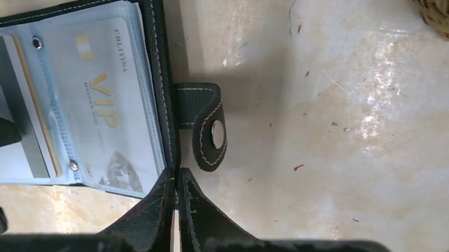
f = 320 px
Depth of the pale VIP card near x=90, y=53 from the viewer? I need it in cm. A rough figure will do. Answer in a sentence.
It's 15 cm away.

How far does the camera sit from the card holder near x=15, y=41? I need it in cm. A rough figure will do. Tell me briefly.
Around 16 cm.

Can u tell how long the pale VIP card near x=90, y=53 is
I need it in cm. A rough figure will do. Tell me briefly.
Somewhere around 9 cm.

